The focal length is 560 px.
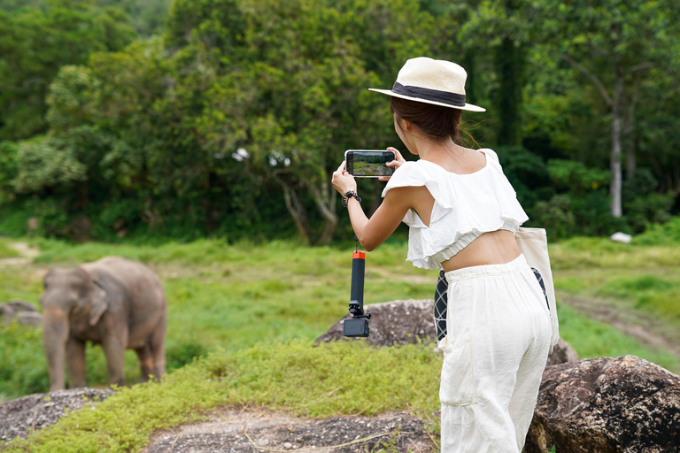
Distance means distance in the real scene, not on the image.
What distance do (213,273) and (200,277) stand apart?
35 cm

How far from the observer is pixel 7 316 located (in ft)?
29.0

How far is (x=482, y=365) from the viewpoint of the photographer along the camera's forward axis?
1.77 metres

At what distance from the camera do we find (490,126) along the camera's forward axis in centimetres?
1883

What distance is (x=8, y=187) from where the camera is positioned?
2131 centimetres

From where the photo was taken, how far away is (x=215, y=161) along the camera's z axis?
18.9 metres

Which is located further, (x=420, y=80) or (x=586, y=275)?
(x=586, y=275)

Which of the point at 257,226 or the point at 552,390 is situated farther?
the point at 257,226

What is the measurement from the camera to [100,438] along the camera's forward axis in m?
2.98

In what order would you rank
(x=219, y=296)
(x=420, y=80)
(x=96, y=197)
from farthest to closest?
(x=96, y=197) > (x=219, y=296) > (x=420, y=80)

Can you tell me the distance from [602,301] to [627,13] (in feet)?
32.2

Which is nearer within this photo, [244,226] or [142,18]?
[244,226]

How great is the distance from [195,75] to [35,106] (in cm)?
1430

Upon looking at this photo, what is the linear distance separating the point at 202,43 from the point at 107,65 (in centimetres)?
404

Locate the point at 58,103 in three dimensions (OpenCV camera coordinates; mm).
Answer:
(-10430, -4550, 20594)

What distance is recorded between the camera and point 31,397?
3.73 meters

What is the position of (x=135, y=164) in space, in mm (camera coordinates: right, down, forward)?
(-7270, -2214, 19688)

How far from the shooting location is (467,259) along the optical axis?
1.83 metres

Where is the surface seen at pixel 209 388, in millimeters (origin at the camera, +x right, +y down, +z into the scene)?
(-868, 1080, 3689)

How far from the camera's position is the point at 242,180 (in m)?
19.5

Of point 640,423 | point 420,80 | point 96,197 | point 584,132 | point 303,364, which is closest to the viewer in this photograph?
point 420,80

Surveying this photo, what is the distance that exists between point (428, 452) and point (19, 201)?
77.3ft

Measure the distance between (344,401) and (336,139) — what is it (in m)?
13.7
